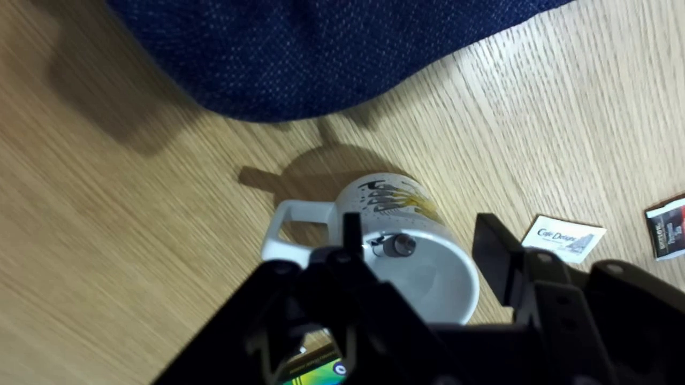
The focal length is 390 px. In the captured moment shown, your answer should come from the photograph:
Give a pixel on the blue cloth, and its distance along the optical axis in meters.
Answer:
[321, 59], 0.188 meters

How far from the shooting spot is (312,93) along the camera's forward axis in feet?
0.641

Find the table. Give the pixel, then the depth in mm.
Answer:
(541,133), 269 mm

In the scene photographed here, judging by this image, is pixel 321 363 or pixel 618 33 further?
pixel 321 363

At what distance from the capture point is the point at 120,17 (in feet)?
0.574

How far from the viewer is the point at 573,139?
27.1cm

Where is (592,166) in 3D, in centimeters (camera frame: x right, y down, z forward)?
(17.6, -2.0, 28.1)

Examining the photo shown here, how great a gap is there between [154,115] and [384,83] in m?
0.155

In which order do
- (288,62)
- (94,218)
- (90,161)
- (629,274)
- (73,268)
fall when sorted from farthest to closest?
1. (73,268)
2. (94,218)
3. (90,161)
4. (288,62)
5. (629,274)

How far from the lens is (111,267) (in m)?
0.324

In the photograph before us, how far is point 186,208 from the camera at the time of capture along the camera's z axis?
0.972 feet

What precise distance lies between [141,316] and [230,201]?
0.154m

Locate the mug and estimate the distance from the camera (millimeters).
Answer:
(382, 205), 226 millimeters

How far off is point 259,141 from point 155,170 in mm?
80

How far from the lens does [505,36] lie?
0.781ft

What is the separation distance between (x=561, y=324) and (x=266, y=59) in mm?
162

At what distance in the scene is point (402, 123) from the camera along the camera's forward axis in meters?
0.264

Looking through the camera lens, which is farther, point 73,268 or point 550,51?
point 73,268

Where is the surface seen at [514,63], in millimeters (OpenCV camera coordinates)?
(105, -82, 246)

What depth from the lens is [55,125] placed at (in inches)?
10.45
